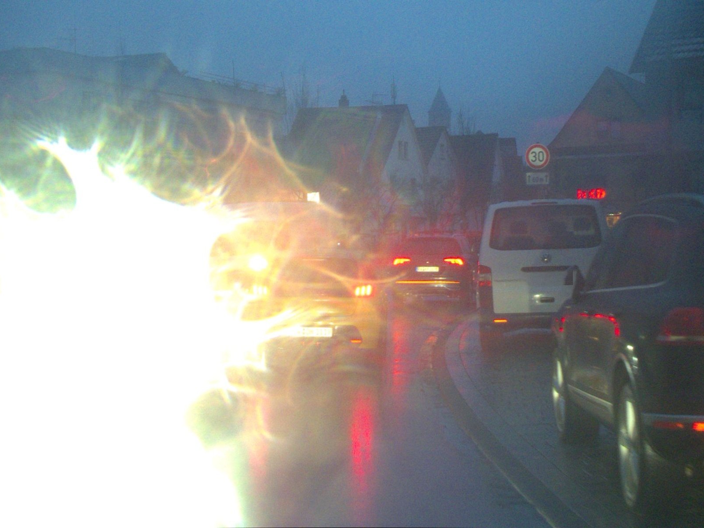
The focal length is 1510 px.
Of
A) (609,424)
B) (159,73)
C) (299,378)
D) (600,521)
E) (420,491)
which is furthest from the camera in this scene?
(159,73)

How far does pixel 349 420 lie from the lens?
17.5m

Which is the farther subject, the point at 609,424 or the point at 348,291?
the point at 348,291

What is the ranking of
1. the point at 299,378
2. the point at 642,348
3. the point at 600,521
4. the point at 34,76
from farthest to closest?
the point at 34,76, the point at 299,378, the point at 600,521, the point at 642,348

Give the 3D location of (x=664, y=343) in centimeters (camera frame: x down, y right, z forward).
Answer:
(39, 156, 754)

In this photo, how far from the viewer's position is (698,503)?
24.7 feet

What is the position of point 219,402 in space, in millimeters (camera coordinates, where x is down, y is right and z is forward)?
(1594, -1538, 17487)

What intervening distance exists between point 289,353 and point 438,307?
645 inches

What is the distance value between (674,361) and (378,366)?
10195 mm

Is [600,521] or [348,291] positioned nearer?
[600,521]

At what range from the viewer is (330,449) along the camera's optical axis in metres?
17.5

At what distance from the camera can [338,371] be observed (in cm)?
1749

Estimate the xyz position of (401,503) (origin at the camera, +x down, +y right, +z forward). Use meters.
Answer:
(1.40, 0.29, 8.89)

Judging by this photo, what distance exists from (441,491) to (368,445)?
8095 mm

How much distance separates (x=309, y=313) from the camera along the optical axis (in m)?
17.6

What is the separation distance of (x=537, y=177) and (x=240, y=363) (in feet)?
62.9

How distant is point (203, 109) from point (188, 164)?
3408mm

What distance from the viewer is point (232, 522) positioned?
8295mm

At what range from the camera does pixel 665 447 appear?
295 inches

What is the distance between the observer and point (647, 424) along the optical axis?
810 centimetres

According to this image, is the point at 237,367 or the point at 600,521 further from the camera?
the point at 237,367

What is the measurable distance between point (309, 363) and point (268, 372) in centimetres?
51

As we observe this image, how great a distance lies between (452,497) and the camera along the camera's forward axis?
9165 mm
